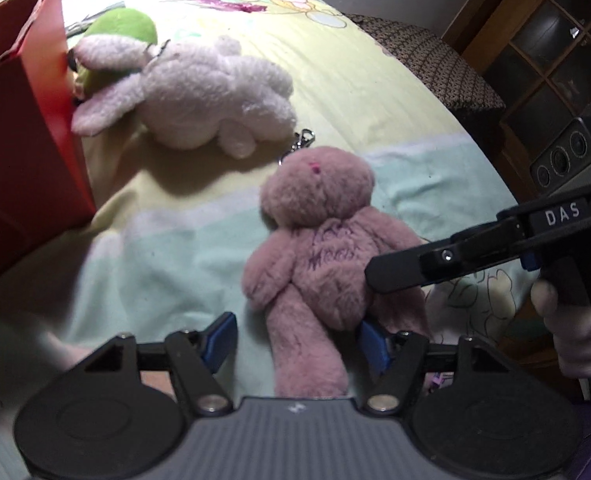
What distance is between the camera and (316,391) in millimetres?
127

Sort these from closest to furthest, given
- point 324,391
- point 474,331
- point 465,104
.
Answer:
point 324,391, point 474,331, point 465,104

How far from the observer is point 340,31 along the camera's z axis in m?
0.356

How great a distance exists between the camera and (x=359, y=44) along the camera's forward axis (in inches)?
13.77

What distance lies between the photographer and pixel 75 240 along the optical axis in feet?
0.488

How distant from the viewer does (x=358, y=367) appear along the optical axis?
166 millimetres

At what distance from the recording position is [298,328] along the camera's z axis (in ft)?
0.463

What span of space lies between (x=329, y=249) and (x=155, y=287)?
0.330 feet

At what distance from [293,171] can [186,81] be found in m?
0.087

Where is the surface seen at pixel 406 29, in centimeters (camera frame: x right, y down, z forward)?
(40.0, -77.1, 79.6)

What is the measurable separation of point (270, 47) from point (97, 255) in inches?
11.38

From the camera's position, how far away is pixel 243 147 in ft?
0.650

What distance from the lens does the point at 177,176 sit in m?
0.188

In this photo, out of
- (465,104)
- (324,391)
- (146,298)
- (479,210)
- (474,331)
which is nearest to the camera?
(324,391)

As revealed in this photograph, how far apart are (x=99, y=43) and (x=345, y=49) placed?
0.317 meters

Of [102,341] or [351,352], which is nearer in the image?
[102,341]

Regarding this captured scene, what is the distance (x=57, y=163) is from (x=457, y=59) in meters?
1.222

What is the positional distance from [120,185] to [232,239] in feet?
0.294

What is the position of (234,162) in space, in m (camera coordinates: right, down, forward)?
(-0.045, -0.057, 0.206)

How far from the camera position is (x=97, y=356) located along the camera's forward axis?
72 millimetres

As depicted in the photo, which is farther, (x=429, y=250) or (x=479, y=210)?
(x=479, y=210)

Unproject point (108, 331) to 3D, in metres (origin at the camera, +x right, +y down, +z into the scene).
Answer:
(-0.107, 0.051, 0.135)
